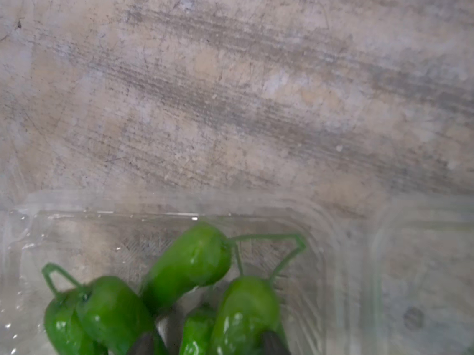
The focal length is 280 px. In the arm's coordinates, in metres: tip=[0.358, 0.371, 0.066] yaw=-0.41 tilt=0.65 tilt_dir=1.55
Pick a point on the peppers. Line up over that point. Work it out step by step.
Peppers: at (227, 334)
Going straight down, the gripper lands at: (209, 351)
Gap right in the image ≈ 0.006 m
Gap up in the image ≈ 0.006 m
Image right, in the arm's axes = (cos(yaw), sin(yaw)) = (cos(-0.41), sin(-0.41)) = (0.917, -0.399)
Image up, in the arm's axes = (-sin(yaw), cos(yaw)) = (0.399, 0.917)
Move = gap right × image right + gap up × image up = 0.006 × (0.917, -0.399) + 0.006 × (0.399, 0.917) = (0.008, 0.003) m
New position = tip + move = (0.358, 0.371) + (0.008, 0.003) = (0.366, 0.374) m
Distance to move = √(0.008² + 0.003²) = 0.009 m
Lined up before the move (within 0.02 m)? 0.009 < 0.02, so yes
